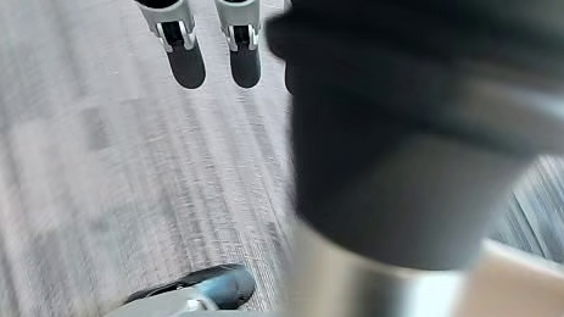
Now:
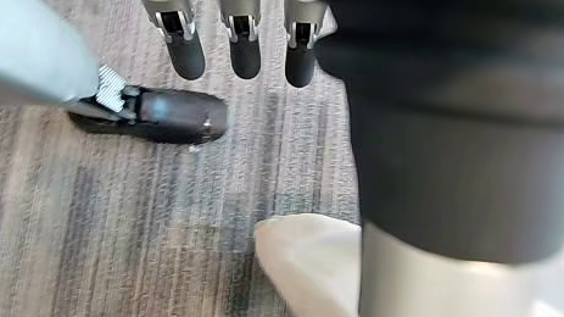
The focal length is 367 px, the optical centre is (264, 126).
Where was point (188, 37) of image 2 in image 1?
on the gripper
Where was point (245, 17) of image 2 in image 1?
on the gripper
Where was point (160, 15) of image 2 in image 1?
on the gripper
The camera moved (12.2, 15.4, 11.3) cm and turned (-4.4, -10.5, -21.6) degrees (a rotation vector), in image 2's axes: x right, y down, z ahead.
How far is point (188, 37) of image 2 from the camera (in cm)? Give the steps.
In image 1: it moves with the camera, so can't triangulate
Estimated depth ≈ 15.7 cm
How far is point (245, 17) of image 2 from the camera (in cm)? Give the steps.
In image 1: it moves with the camera, so can't triangulate
Estimated depth ≈ 15.9 cm
